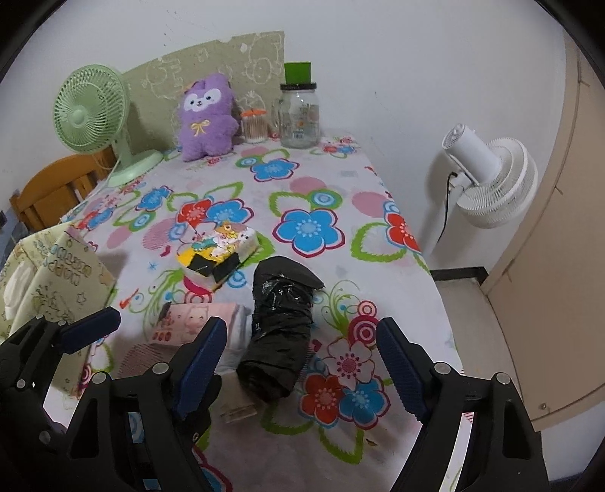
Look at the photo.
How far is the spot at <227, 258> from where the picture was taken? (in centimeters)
roughly 21.1cm
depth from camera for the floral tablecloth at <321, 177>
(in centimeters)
roughly 35.6cm
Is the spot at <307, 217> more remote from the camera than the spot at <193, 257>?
yes
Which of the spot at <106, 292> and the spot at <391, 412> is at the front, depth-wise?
the spot at <391, 412>
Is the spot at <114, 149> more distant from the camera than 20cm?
yes
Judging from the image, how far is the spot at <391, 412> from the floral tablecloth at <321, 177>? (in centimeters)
roughly 33.0cm
